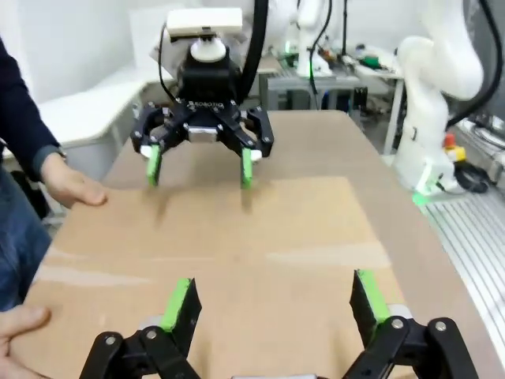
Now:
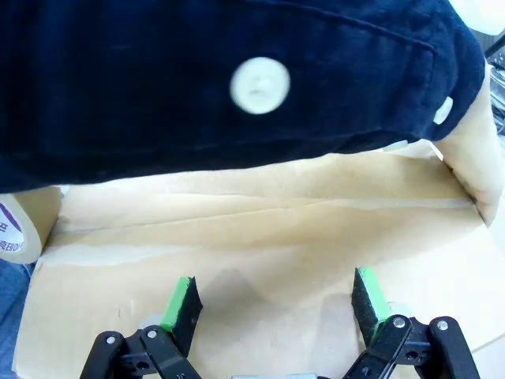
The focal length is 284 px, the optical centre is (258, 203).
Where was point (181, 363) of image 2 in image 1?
on the gripper
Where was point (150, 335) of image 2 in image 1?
on the gripper
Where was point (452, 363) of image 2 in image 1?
on the gripper
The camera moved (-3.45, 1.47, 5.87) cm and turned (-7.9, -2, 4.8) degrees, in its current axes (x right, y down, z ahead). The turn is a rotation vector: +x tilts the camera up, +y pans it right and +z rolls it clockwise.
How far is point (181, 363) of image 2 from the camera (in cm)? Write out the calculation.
Same point in image 1: it moves with the camera, so can't triangulate
Depth ≈ 7.8 cm
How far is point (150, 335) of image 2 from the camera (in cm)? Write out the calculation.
Same point in image 1: it moves with the camera, so can't triangulate
Depth ≈ 9.0 cm
